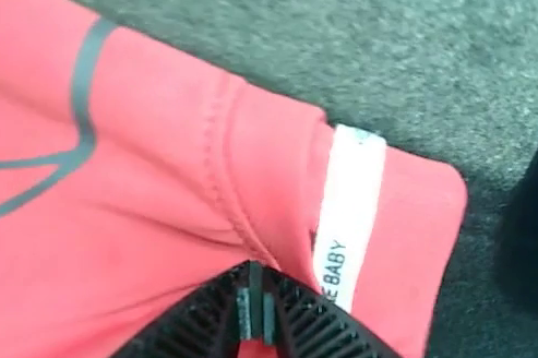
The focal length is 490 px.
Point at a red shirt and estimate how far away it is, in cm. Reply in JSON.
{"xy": [99, 230], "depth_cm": 12.9}
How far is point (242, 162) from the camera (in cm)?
12.1
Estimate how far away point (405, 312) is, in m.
0.13
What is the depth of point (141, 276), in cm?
13.1
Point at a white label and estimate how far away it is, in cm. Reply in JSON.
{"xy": [342, 214], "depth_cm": 12.8}
